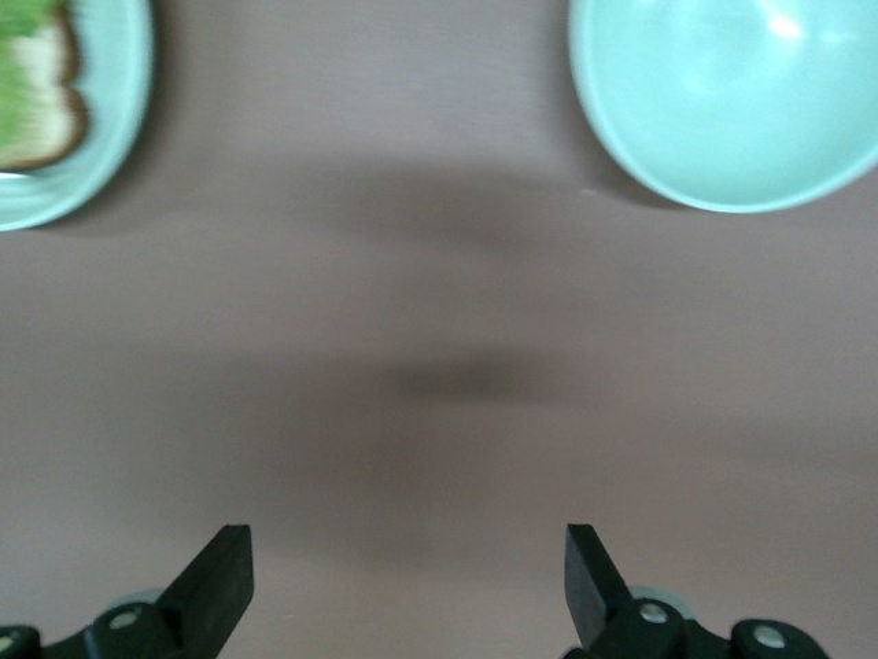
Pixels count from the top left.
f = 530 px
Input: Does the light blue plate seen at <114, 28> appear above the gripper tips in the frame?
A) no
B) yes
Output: B
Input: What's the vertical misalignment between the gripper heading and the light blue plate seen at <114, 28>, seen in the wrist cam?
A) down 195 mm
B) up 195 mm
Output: B
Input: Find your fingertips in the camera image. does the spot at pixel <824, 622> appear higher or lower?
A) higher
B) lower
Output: B
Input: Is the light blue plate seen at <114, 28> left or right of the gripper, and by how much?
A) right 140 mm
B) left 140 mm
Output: B
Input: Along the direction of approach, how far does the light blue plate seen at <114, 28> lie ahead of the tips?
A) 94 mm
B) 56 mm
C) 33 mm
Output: A
